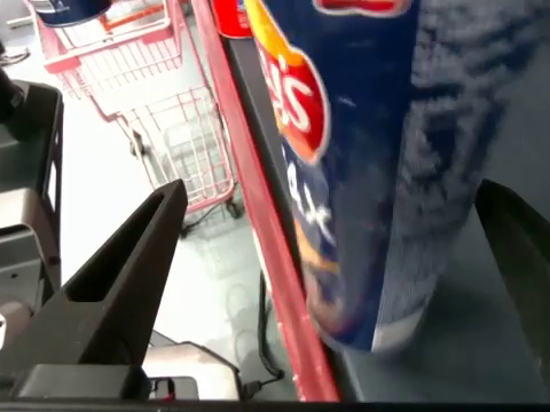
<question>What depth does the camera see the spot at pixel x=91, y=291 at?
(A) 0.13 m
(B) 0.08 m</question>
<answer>B</answer>
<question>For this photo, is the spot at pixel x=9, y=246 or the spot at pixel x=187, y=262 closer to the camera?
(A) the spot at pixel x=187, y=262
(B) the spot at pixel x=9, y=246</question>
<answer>B</answer>
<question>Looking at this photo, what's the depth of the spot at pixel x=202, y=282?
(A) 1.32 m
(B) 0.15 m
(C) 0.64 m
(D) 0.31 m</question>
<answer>A</answer>
